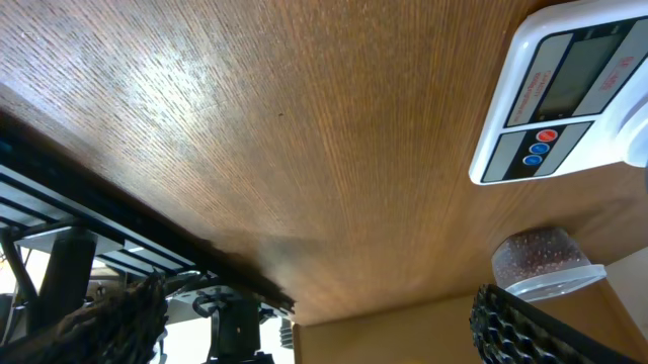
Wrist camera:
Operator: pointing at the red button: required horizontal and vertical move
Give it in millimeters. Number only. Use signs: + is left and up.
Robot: -148, 6
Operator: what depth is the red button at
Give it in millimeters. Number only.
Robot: 216
